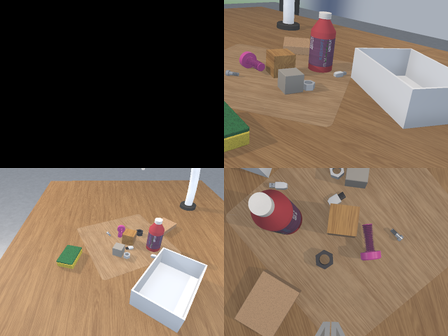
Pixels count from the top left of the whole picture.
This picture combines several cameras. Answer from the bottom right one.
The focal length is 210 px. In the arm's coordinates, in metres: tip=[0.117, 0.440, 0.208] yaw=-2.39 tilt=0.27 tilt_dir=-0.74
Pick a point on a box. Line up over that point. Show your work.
Box: pixel (267, 304)
Spot straight below the gripper: (335, 272)
Gap right in the image ≈ -0.124 m
Gap up in the image ≈ -0.061 m
Image right, in the arm's axes = (cos(yaw), sin(yaw)) = (cos(-2.39), sin(-2.39)) = (-0.731, -0.683)
Image up, in the arm's axes = (-sin(yaw), cos(yaw)) = (0.683, -0.731)
Move = gap right × image right + gap up × image up = -0.124 × (-0.731, -0.683) + (-0.061) × (0.683, -0.731) = (0.049, 0.129) m
Target = tip + move = (0.117, 0.440) + (0.049, 0.129) = (0.166, 0.569) m
Distance to move = √(0.049² + 0.129²) = 0.138 m
Already lined up (within 0.02 m)? 0.138 ≥ 0.02, so no
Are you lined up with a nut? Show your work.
Nut: pixel (320, 263)
Spot straight below the gripper: (335, 272)
Gap right in the image ≈ -0.030 m
Gap up in the image ≈ 0.018 m
Image right, in the arm's axes = (cos(yaw), sin(yaw)) = (cos(-2.39), sin(-2.39)) = (-0.731, -0.683)
Image up, in the arm's axes = (-sin(yaw), cos(yaw)) = (0.683, -0.731)
Move = gap right × image right + gap up × image up = -0.030 × (-0.731, -0.683) + 0.018 × (0.683, -0.731) = (0.034, 0.007) m
Target = tip + move = (0.117, 0.440) + (0.034, 0.007) = (0.151, 0.447) m
Distance to move = √(0.034² + 0.007²) = 0.035 m
Lined up (within 0.02 m)? 0.035 ≥ 0.02, so no
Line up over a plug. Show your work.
Plug: pixel (336, 198)
Spot straight below the gripper: (335, 272)
Gap right in the image ≈ -0.002 m
Gap up in the image ≈ 0.143 m
Image right, in the arm's axes = (cos(yaw), sin(yaw)) = (cos(-2.39), sin(-2.39)) = (-0.731, -0.683)
Image up, in the arm's axes = (-sin(yaw), cos(yaw)) = (0.683, -0.731)
Move = gap right × image right + gap up × image up = -0.002 × (-0.731, -0.683) + 0.143 × (0.683, -0.731) = (0.099, -0.103) m
Target = tip + move = (0.117, 0.440) + (0.099, -0.103) = (0.216, 0.337) m
Distance to move = √(0.099² + (-0.103)²) = 0.143 m
Already lined up (within 0.02 m)? 0.143 ≥ 0.02, so no
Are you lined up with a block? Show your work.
Block: pixel (343, 220)
Spot straight below the gripper: (335, 272)
Gap right in the image ≈ 0.011 m
Gap up in the image ≈ 0.095 m
Image right, in the arm's axes = (cos(yaw), sin(yaw)) = (cos(-2.39), sin(-2.39)) = (-0.731, -0.683)
Image up, in the arm's axes = (-sin(yaw), cos(yaw)) = (0.683, -0.731)
Move = gap right × image right + gap up × image up = 0.011 × (-0.731, -0.683) + 0.095 × (0.683, -0.731) = (0.057, -0.077) m
Target = tip + move = (0.117, 0.440) + (0.057, -0.077) = (0.174, 0.363) m
Distance to move = √(0.057² + (-0.077)²) = 0.096 m
Lined up (within 0.02 m)? 0.096 ≥ 0.02, so no
